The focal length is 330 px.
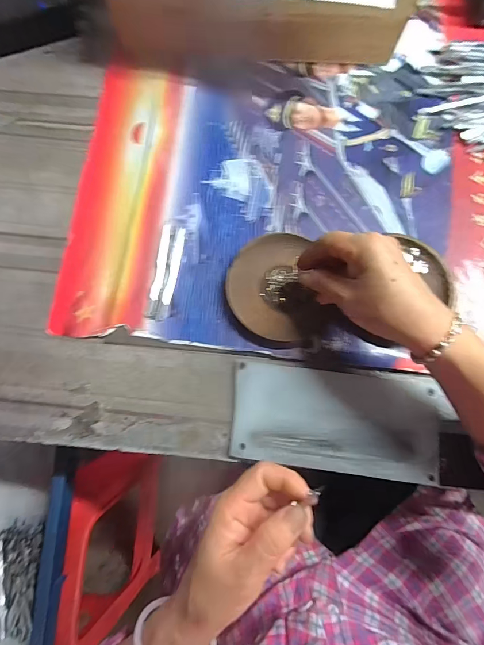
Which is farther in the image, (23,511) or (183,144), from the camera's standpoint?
(23,511)

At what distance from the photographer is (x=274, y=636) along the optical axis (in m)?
0.260

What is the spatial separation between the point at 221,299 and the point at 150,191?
0.508 ft

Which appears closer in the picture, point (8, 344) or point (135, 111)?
point (8, 344)

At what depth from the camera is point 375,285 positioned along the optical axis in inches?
9.81

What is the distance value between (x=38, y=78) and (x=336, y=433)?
551mm

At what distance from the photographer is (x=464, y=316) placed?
351mm

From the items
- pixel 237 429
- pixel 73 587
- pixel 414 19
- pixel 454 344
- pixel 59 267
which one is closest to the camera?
pixel 454 344

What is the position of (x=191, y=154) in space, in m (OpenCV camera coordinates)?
(-0.061, -0.201, 0.395)

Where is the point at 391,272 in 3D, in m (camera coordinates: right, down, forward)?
(0.113, -0.038, 0.247)

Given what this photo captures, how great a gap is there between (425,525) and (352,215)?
14.11 inches

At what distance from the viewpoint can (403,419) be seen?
12.83 inches

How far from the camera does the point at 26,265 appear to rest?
366 millimetres

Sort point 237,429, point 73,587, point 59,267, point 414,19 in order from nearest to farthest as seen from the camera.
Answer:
point 237,429
point 59,267
point 414,19
point 73,587

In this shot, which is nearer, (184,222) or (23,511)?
(184,222)

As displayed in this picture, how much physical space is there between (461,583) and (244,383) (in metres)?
0.317

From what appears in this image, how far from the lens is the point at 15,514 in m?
0.449

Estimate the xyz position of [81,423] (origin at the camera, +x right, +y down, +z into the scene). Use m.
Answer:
(-0.160, 0.101, 0.328)

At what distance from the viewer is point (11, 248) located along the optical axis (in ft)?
1.217

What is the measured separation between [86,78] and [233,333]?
37.5cm

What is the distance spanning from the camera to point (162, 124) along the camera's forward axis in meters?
0.401

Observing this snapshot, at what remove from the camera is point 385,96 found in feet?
1.332

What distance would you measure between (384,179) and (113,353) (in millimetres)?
365
